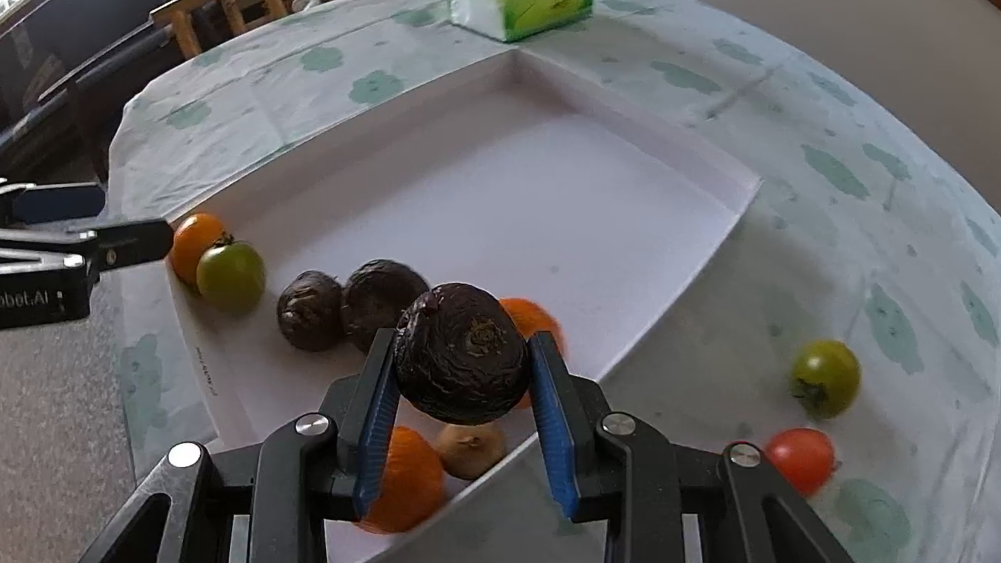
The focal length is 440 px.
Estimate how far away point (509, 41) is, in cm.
38.7
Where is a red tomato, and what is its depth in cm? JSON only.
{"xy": [801, 454], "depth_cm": 11.1}
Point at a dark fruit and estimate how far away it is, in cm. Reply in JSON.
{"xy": [464, 368], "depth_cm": 10.2}
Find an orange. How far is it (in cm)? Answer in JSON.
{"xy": [413, 492], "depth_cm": 11.6}
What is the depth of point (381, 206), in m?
0.246
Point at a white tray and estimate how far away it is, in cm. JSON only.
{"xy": [514, 177], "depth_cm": 25.4}
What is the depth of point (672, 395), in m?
0.163
